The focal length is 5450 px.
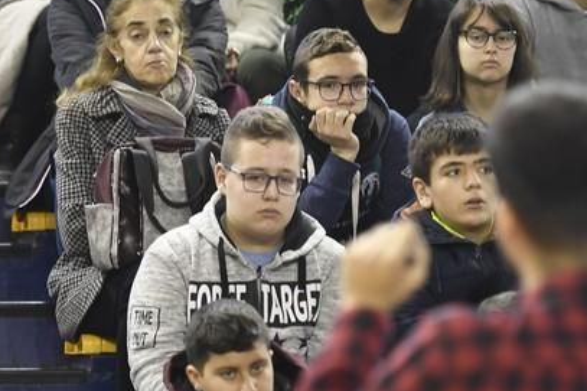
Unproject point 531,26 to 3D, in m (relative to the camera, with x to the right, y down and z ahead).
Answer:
(0.63, -0.45, 14.47)

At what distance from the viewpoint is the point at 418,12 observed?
47.8 ft

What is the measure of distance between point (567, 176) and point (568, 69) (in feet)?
27.1

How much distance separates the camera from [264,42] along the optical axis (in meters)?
15.2

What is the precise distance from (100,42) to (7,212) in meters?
0.70

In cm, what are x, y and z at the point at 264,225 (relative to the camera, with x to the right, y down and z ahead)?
(-6, 7, 1200)

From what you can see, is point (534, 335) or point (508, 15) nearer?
point (534, 335)

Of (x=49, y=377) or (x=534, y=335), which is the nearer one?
(x=534, y=335)

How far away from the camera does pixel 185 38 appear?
14.1 m

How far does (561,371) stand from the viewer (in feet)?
20.4

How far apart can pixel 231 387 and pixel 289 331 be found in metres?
1.16

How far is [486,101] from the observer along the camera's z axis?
13714 mm

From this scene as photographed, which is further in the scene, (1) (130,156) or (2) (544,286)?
(1) (130,156)

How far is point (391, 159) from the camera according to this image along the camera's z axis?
44.1 ft

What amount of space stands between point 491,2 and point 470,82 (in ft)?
0.72

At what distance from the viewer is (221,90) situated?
14.3 m

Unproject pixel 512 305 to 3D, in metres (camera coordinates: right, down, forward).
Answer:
(0.44, 0.22, 10.91)

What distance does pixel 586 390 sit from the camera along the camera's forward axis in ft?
20.4

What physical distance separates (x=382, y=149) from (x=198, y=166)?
68 cm

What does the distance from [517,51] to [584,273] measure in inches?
294

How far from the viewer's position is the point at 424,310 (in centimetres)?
1225
